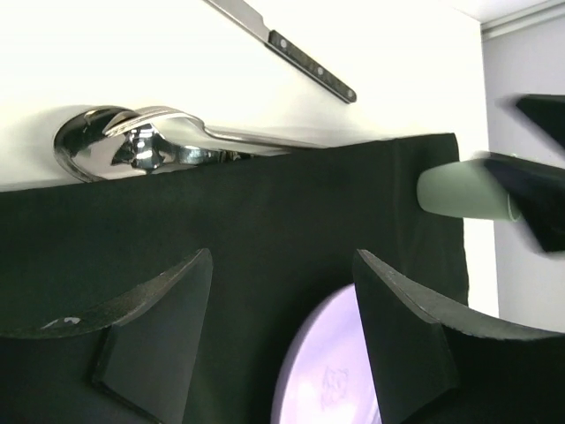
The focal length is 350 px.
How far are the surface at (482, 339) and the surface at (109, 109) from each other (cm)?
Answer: 19.3 centimetres.
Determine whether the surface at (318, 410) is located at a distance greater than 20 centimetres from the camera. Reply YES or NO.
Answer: YES.
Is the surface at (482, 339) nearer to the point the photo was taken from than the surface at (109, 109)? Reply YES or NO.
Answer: YES.
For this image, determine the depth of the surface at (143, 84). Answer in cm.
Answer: 20.1 centimetres.
